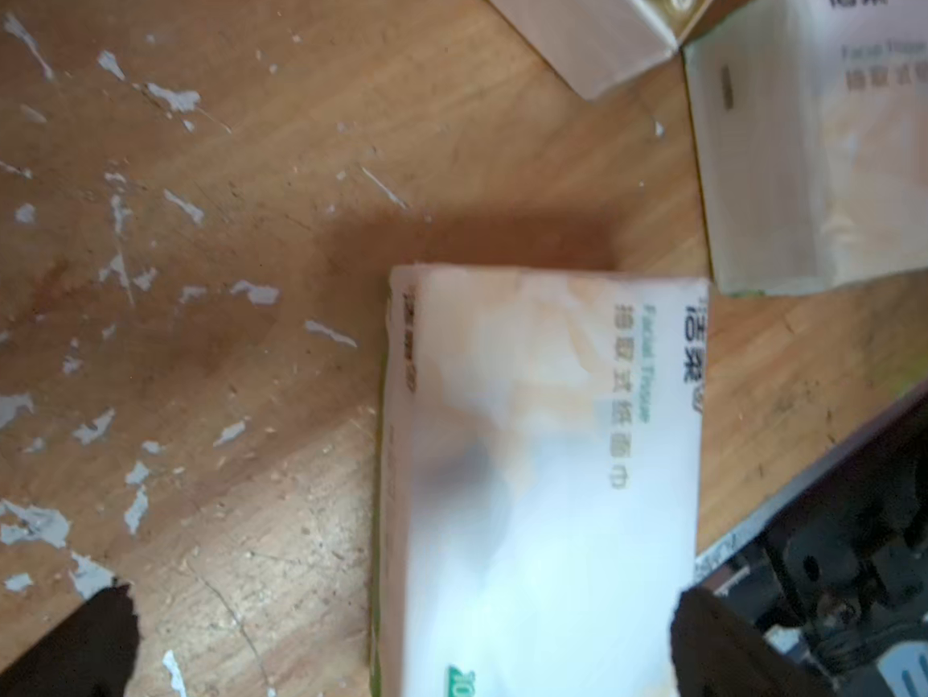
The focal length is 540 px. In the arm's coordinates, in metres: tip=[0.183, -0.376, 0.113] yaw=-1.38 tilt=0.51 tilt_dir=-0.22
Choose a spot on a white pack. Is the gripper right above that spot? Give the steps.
White pack: at (914, 111)
Where the gripper would land: (334, 460)
Gap right in the image ≈ 0.179 m
Gap up in the image ≈ 0.107 m
Image right, in the arm's axes = (cos(yaw), sin(yaw)) = (cos(-1.38), sin(-1.38)) = (0.190, -0.982)
Image up, in the arm's axes = (-sin(yaw), cos(yaw)) = (0.982, 0.190)
Move = gap right × image right + gap up × image up = 0.179 × (0.190, -0.982) + 0.107 × (0.982, 0.190) = (0.139, -0.155) m
Goal = tip + move = (0.183, -0.376) + (0.139, -0.155) = (0.322, -0.531) m
Length of the move = √(0.139² + (-0.155)²) = 0.208 m
Lined up (within 0.02 m)? 0.208 ≥ 0.02, so no
